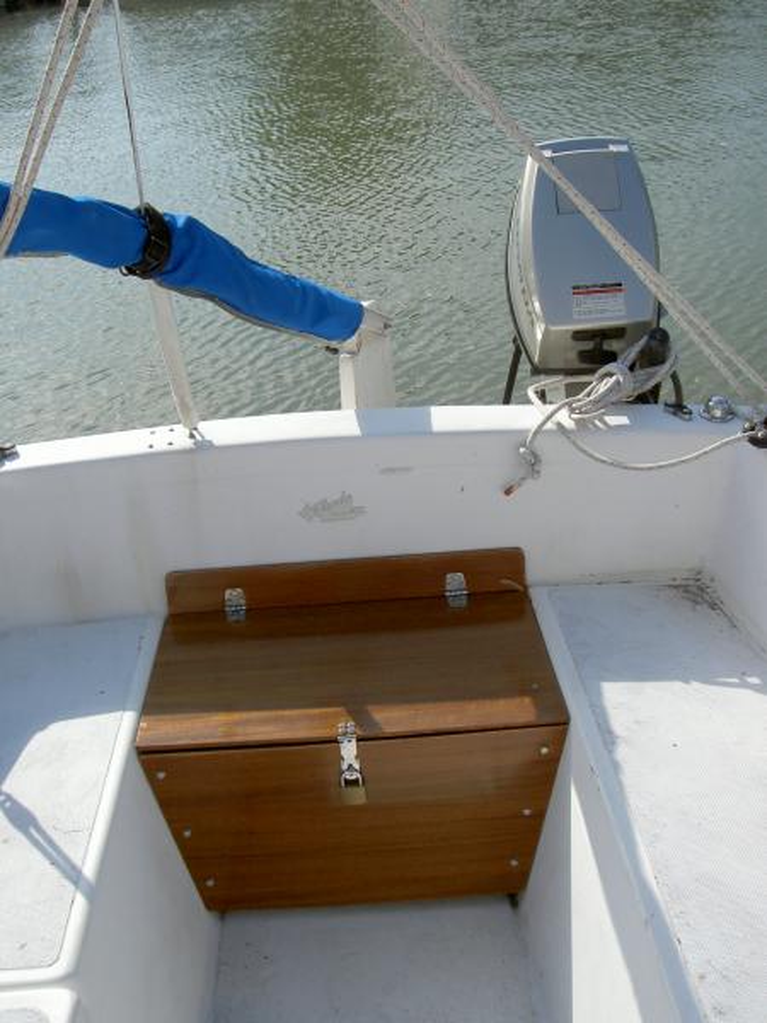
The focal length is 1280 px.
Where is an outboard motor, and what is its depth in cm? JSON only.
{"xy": [580, 261], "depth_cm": 218.4}
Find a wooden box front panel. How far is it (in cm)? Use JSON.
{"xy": [350, 838], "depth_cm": 189.3}
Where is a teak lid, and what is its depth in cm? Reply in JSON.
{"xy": [350, 655], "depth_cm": 188.3}
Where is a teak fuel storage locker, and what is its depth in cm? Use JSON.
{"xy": [355, 730], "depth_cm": 175.0}
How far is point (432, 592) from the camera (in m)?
1.983
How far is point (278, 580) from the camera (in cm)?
196.4
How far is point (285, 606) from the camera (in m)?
1.986
